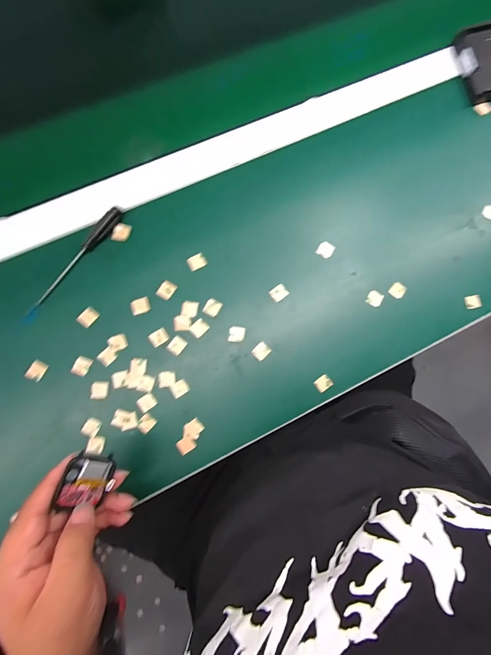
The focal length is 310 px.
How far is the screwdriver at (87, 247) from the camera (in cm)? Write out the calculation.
Edge pixels: (120, 208), (28, 314)
True size across the view ≈ 15.3 cm
Size in pixels = sqrt((120 - 28)^2 + (314 - 208)^2) = 140 px
Depth = focal length * true size / size in pixels = 310 * 15.3 / 140 = 33.9 cm
